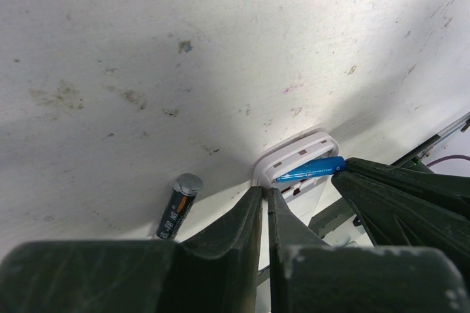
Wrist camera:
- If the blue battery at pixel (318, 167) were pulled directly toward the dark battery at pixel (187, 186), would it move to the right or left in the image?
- left
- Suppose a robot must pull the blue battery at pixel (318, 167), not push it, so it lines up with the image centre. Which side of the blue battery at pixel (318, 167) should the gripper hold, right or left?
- left
